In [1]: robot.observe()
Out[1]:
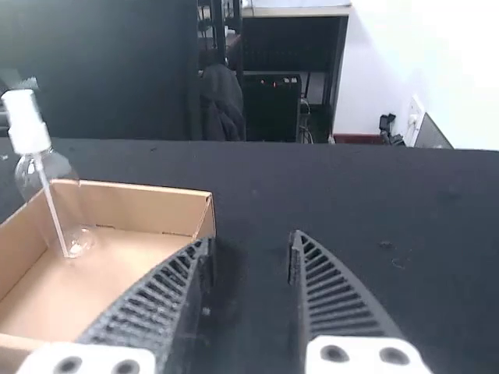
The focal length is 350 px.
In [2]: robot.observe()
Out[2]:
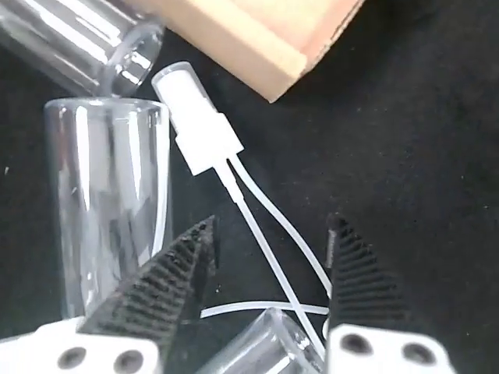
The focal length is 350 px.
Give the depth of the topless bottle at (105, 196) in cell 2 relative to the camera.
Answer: 13.0 cm.
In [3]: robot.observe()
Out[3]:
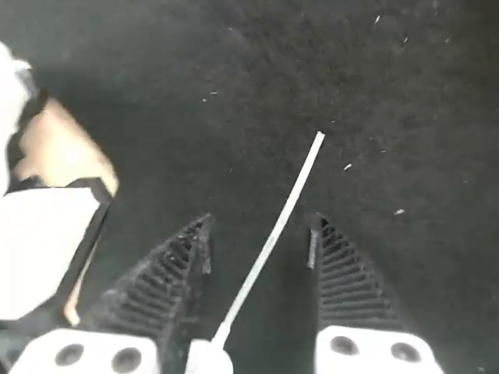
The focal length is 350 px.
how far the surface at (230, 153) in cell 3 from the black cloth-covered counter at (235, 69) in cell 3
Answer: 3.9 cm.
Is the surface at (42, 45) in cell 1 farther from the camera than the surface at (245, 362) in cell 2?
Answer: Yes.
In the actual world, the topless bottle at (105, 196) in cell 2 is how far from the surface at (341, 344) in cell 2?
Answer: 9.6 cm.
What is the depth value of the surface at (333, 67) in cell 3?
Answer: 16.3 cm.
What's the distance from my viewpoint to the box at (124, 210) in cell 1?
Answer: 30.4 cm.
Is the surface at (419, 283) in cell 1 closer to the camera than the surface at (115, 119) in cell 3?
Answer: No.
